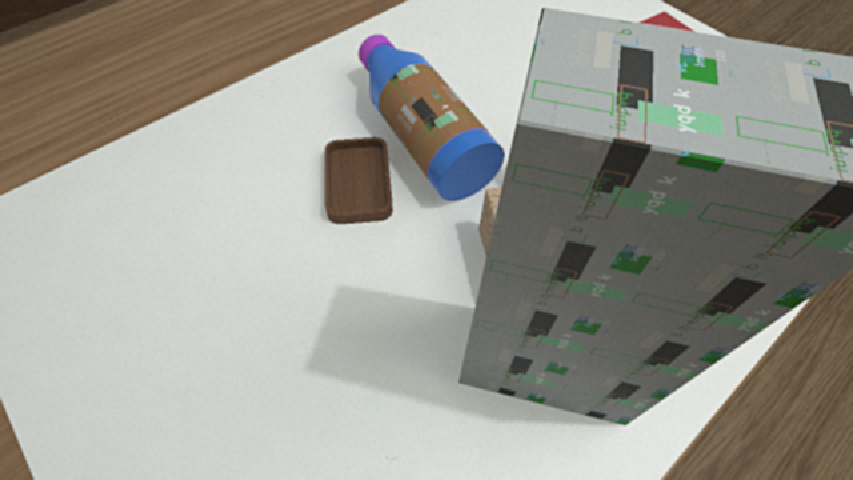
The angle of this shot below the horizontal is 57°.
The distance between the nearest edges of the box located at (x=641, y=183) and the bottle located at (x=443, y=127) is 8cm.
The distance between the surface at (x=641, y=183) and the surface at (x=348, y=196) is 27cm.
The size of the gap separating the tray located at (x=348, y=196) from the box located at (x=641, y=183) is 9cm.
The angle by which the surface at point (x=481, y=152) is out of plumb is 1°.
